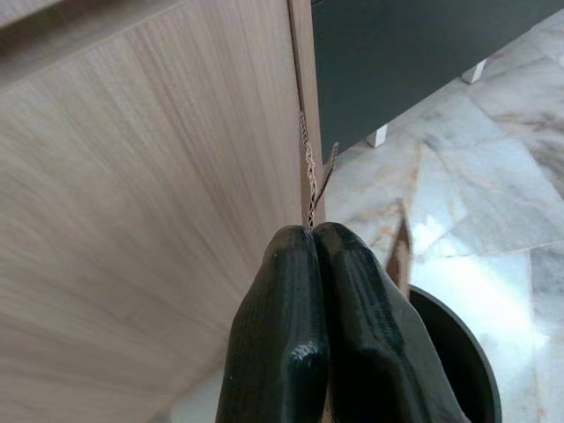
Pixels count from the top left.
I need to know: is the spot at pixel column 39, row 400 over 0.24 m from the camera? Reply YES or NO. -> YES.
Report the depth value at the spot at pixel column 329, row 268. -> 7.3 cm.
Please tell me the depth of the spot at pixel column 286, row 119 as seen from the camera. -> 29.9 cm.
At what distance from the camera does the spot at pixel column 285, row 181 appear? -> 35.8 cm.
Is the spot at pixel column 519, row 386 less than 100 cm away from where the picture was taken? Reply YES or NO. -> YES.
